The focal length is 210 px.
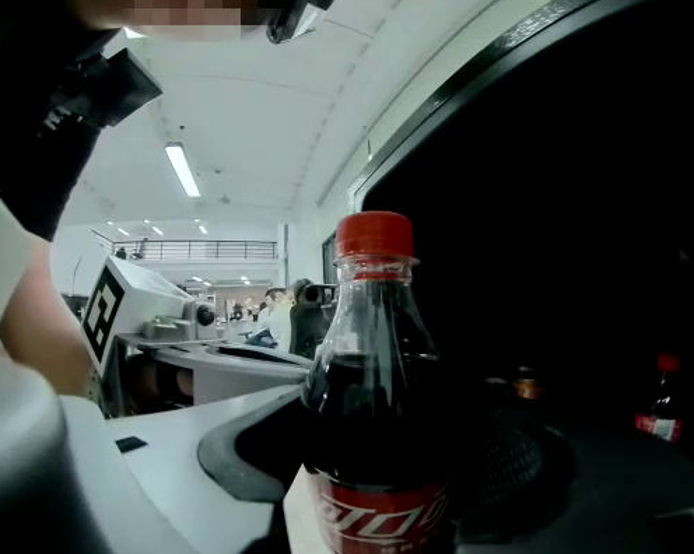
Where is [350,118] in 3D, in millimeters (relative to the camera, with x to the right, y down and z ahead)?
(-11, -1492, 1737)

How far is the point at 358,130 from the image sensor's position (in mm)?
1864

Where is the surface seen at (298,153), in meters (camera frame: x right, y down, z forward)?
(-0.670, -1.621, 2.585)

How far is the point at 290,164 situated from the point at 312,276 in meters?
1.672

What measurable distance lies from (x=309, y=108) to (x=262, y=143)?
2.636 ft

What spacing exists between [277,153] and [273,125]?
494 millimetres

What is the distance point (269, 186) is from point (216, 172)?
852 mm

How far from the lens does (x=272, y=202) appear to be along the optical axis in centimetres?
379.8

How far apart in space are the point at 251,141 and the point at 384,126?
1697 mm

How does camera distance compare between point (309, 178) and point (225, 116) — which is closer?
point (225, 116)

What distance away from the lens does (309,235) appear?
3.363 metres

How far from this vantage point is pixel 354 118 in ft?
5.663

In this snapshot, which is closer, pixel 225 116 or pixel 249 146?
pixel 225 116

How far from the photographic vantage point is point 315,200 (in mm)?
3282

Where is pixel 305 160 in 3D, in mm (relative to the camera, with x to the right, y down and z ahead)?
(-603, -1607, 2743)

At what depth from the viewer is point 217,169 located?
270.5cm

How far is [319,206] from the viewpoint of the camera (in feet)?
11.020

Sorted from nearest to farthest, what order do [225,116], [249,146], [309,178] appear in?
1. [225,116]
2. [249,146]
3. [309,178]

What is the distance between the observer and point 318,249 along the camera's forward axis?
3345 millimetres

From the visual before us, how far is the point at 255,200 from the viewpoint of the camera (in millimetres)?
3685

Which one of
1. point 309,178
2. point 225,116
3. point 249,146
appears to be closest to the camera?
point 225,116

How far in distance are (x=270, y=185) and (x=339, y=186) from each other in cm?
143.8
